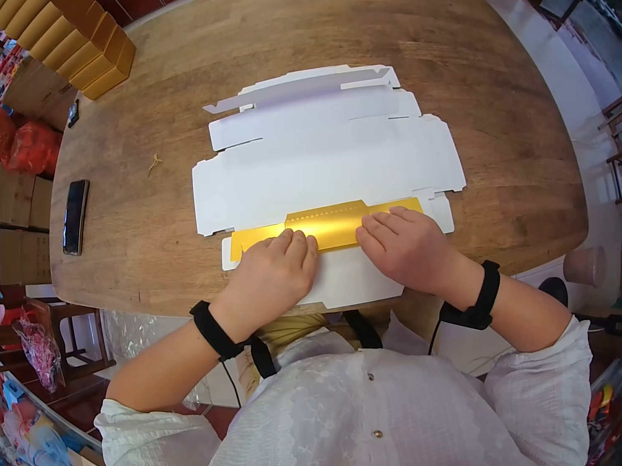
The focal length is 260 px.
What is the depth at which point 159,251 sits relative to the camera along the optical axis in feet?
1.17

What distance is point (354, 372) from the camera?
0.25 metres

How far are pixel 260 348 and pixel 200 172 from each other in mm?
314

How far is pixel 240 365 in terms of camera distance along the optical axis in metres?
0.50

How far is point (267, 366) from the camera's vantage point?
1.196 ft

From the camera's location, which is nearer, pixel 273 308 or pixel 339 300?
pixel 273 308

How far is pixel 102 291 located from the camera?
1.168 ft

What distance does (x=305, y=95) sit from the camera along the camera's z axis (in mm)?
340

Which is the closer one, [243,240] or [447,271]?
[447,271]

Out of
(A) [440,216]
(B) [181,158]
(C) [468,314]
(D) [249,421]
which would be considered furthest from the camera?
(B) [181,158]

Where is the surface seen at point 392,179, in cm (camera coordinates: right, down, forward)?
(11.1, -7.3, 33.7)

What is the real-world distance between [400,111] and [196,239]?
36.3 cm

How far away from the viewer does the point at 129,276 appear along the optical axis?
0.36m

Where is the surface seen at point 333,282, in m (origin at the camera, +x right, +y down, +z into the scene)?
(0.029, 0.063, 0.324)

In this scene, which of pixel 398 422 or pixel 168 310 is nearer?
pixel 398 422

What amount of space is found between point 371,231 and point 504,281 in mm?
170

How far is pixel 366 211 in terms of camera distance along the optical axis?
331 mm

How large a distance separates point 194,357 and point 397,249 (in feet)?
0.76

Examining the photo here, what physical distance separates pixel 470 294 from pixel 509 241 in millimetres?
184

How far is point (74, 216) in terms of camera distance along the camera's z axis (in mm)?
368

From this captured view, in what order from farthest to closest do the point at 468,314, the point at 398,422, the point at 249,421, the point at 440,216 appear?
the point at 440,216 > the point at 468,314 > the point at 249,421 > the point at 398,422

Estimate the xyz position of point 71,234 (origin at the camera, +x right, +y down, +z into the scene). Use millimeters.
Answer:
(-500, 5, 366)

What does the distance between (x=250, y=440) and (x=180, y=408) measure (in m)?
1.08
